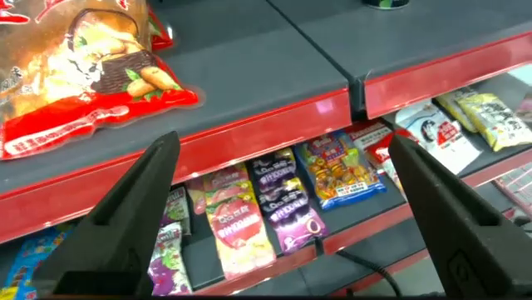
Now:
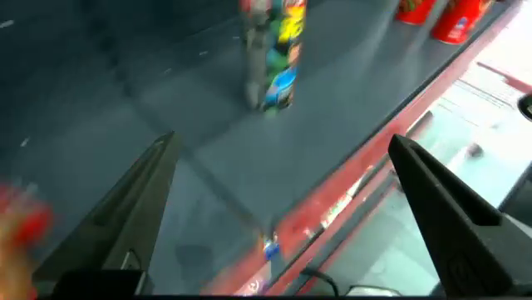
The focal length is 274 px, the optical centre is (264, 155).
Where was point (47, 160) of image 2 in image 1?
[182, 14]
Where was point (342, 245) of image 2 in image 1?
[421, 255]
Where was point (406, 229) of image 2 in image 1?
hidden
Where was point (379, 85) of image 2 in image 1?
out of view
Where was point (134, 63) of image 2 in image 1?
out of view
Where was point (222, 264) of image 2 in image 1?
[305, 89]
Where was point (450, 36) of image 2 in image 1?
out of view
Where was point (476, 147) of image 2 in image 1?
out of view
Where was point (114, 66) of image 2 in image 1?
out of view
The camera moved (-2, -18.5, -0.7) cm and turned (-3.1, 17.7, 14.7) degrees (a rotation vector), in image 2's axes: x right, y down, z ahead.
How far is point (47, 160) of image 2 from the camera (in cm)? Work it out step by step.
Same point in image 1: (182, 14)
Lens distortion: small
Corrected for the turn = (182, 14) rotated by (3.1, -17.7, -14.7) degrees = (27, 9)
Shift in y = 9 - 160 = -151 px
Pixels from centre = 9 - 155 = -146 px
Depth = (focal length * move down - pixels from centre * move ahead) / shift = (274 * (-18.5) - (-146) * (-0.7)) / (-151) = (-5069 - 102.2) / (-151) = -5171.2 / (-151) = 34.2 cm
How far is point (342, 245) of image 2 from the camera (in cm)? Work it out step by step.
Same point in image 1: (421, 255)
Lens distortion: small
Corrected for the turn = (421, 255) rotated by (3.1, -17.7, -14.7) degrees = (337, 200)
Shift in y = 200 - 245 = -45 px
Pixels from centre = 200 - 155 = 45 px
Depth = (focal length * move down - pixels from centre * move ahead) / shift = (274 * (-18.5) - 45 * (-0.7)) / (-45) = (-5069 - (-31.5)) / (-45) = -5037.5 / (-45) = 111.9 cm
